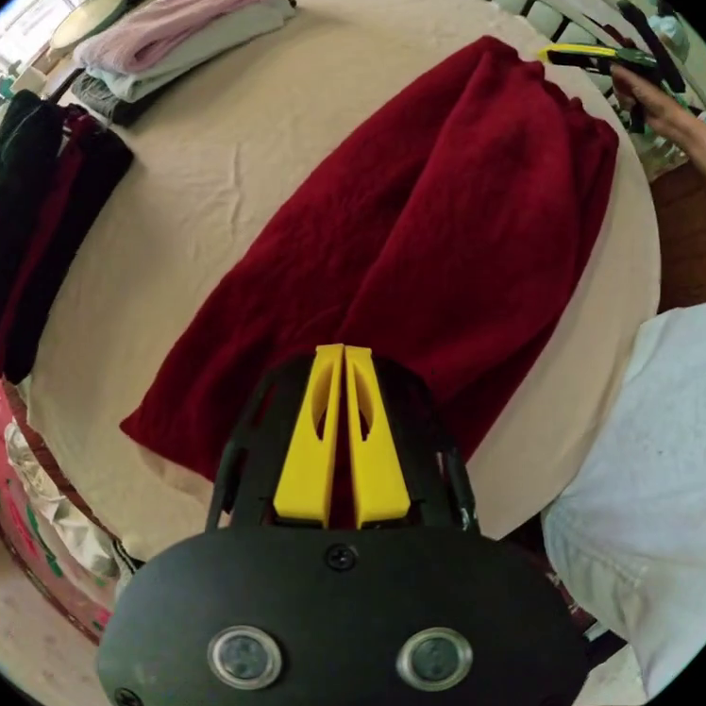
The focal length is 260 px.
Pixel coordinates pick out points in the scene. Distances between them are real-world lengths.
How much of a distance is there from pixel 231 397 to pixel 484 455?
24.2 centimetres

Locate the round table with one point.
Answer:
(265, 109)

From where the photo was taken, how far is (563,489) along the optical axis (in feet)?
0.786

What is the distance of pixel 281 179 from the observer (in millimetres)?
218

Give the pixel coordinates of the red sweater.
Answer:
(415, 241)

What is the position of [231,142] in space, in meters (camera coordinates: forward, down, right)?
(0.216, -0.232, -0.132)

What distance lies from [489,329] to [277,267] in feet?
0.584

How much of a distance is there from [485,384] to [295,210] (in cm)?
21.5

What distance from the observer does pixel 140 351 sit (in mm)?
220

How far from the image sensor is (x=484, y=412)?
8.20 inches

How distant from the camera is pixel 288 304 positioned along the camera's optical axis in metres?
0.200

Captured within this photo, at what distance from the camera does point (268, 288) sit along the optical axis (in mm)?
198

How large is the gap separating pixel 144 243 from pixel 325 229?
0.675 ft

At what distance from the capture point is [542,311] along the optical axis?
0.200m

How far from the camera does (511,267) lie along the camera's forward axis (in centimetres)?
19.7

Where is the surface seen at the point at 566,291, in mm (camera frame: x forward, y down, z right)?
(202, -59, 208)
